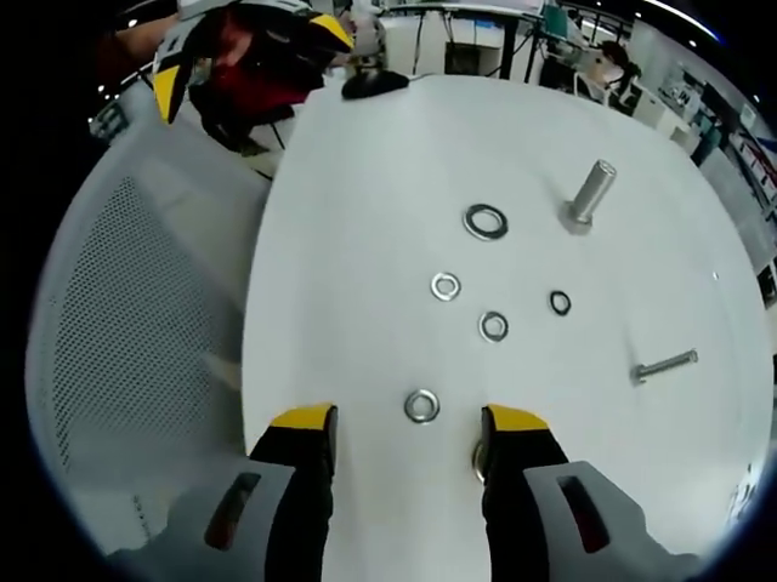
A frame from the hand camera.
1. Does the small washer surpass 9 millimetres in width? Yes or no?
Yes
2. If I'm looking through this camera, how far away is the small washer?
130 millimetres
